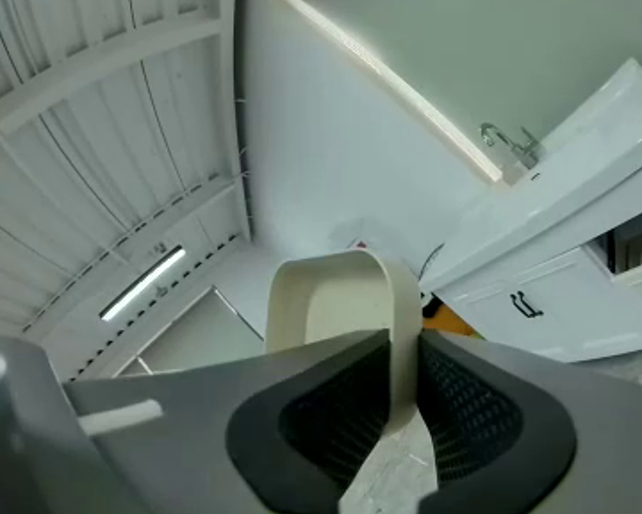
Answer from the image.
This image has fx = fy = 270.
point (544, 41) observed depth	0.531 meters.
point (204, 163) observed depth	2.853 meters.
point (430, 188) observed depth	1.304 meters.
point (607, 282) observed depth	0.427 meters.
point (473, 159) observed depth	1.032 meters.
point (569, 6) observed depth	0.378 meters.
